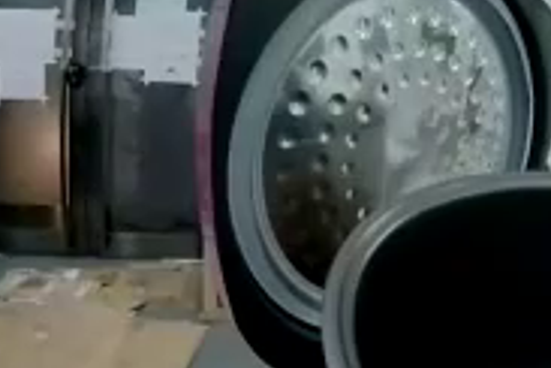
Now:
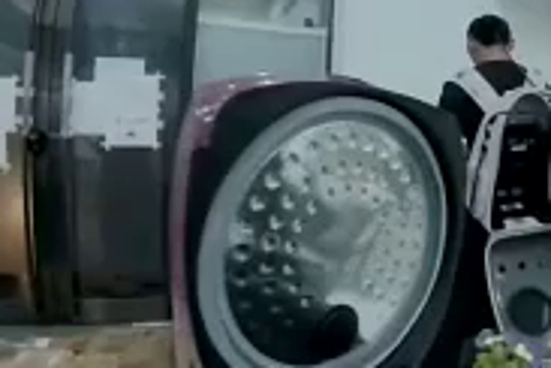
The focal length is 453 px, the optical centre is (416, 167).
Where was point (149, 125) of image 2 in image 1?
[188, 61]
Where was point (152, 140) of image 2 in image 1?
[191, 77]
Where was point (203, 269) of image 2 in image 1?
[236, 161]
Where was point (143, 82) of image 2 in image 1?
[184, 19]
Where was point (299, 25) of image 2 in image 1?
out of view
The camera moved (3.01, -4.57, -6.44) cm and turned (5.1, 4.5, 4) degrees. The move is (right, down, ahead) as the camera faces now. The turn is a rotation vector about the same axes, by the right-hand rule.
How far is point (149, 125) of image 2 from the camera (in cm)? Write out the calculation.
In image 1: (188, 61)
Lens distortion: too large to triangulate
Estimated depth ≈ 252.4 cm
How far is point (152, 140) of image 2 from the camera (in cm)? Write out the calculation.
In image 1: (191, 77)
Lens distortion: too large to triangulate
Estimated depth ≈ 253.5 cm
